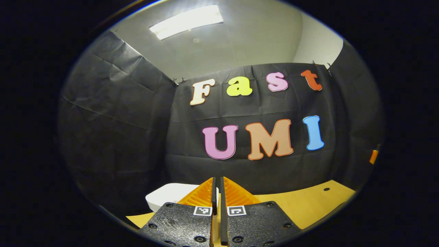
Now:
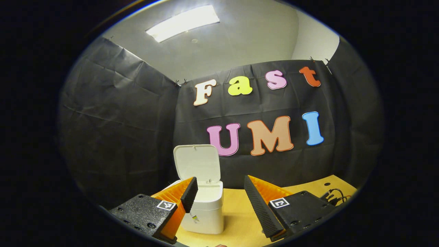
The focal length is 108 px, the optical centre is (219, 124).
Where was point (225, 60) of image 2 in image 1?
[225, 62]
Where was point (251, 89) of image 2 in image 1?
[251, 90]
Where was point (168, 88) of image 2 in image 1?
[165, 86]
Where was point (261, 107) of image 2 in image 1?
[261, 109]
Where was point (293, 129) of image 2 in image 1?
[293, 133]
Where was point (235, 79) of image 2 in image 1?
[235, 80]
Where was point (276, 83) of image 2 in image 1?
[277, 85]
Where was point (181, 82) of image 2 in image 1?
[179, 81]
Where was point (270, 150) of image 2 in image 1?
[269, 154]
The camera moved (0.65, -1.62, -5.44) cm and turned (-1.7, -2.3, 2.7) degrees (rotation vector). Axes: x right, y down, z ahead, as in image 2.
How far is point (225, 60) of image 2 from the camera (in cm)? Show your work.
In image 1: (225, 62)
Lens distortion: too large to triangulate
Depth by eye ≈ 191.1 cm
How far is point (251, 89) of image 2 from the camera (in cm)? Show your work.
In image 1: (251, 90)
Lens distortion: too large to triangulate
Depth by eye ≈ 93.0 cm
